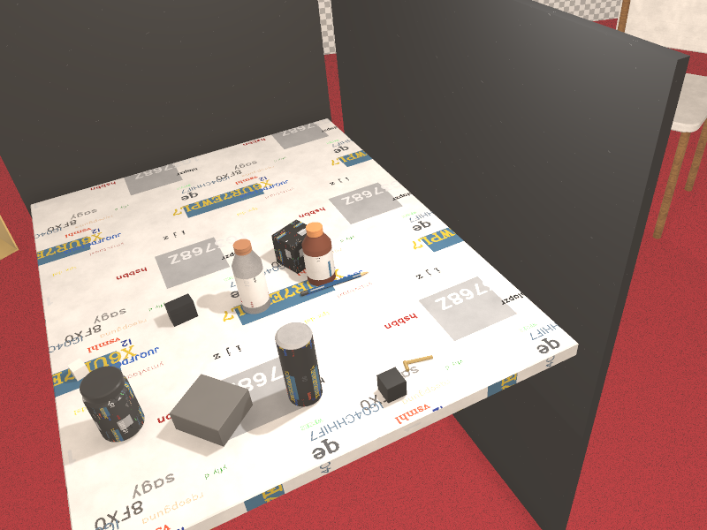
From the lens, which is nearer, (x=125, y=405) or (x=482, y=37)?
(x=125, y=405)

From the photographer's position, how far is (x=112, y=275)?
1.23 m

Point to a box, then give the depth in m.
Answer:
(290, 246), 1.143 m

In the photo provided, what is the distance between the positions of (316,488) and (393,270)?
0.74m

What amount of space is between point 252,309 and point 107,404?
1.021 ft

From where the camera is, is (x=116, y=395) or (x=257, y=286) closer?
(x=116, y=395)

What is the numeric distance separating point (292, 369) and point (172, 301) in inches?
12.95

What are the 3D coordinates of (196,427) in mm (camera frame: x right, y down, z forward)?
(-226, 235, 887)

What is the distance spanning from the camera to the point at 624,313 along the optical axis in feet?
6.56

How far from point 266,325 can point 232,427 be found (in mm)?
222

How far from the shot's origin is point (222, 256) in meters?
1.24

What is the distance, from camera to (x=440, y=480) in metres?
1.59

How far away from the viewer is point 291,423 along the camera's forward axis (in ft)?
2.99

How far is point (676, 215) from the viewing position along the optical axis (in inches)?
93.74

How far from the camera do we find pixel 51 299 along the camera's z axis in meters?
1.18

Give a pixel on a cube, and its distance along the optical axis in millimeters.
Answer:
(391, 384), 910 millimeters

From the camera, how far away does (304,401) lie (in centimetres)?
91.9

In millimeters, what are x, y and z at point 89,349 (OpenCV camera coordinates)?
(-457, 146, 1068)
